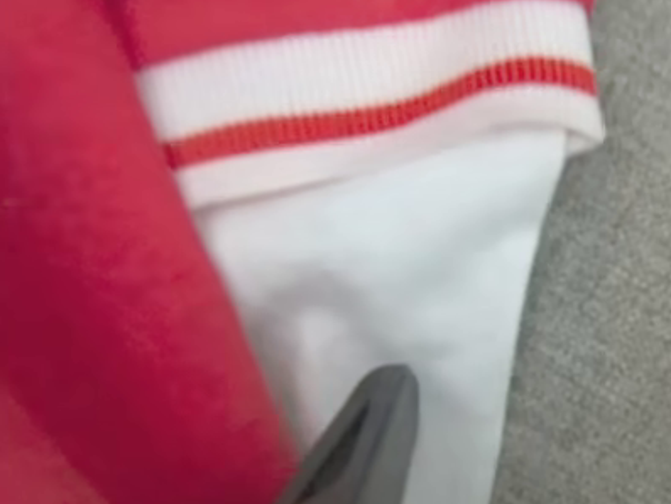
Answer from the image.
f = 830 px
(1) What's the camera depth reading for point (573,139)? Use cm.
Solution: Approximately 9.1 cm.
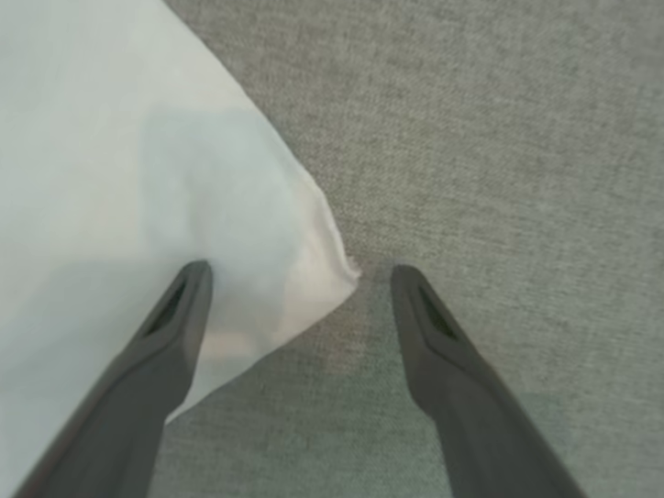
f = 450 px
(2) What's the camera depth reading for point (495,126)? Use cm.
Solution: Approximately 11.0 cm.
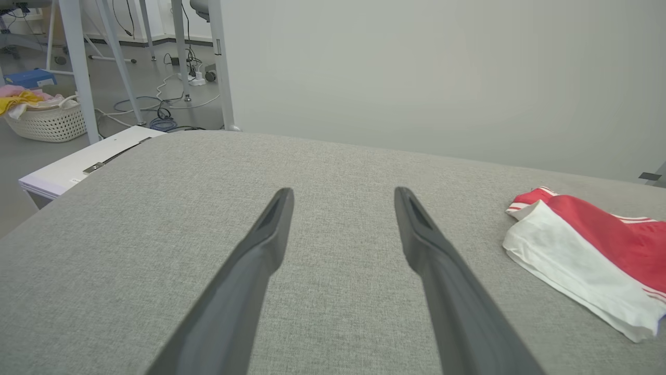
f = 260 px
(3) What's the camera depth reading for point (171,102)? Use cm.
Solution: Approximately 139.5 cm.
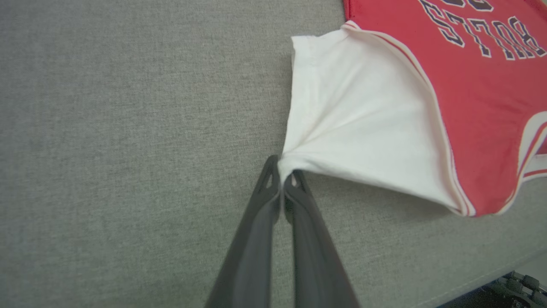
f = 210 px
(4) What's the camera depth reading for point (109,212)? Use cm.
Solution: Approximately 11.3 cm.
